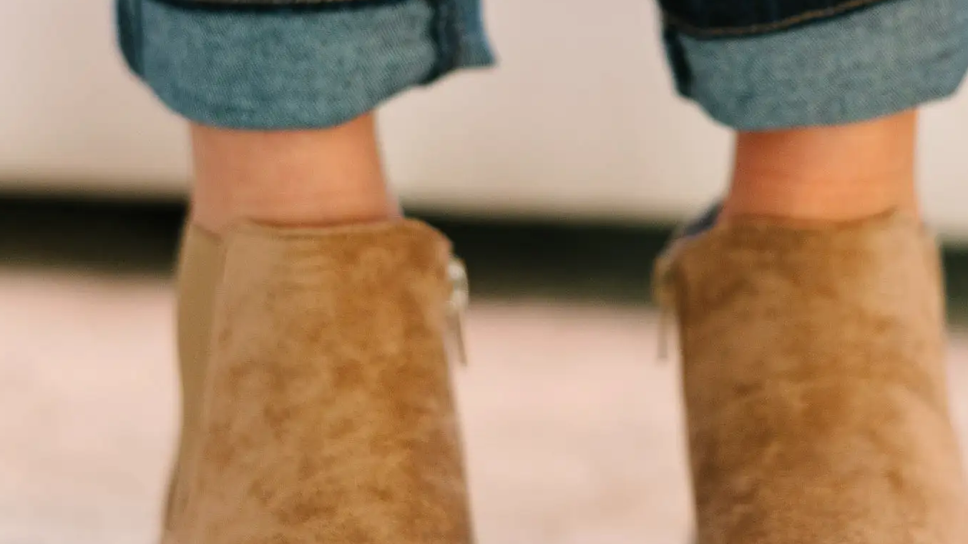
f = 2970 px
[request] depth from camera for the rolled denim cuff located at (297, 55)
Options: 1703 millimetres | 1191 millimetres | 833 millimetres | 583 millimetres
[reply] 833 millimetres
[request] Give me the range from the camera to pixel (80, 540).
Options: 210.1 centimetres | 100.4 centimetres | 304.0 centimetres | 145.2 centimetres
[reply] 100.4 centimetres
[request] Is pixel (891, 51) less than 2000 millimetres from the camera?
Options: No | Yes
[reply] Yes
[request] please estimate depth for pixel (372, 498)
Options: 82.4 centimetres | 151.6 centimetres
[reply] 82.4 centimetres
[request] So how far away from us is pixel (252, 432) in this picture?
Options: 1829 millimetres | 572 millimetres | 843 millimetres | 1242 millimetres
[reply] 843 millimetres
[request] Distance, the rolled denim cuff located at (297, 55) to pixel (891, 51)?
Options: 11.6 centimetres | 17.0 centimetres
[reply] 17.0 centimetres
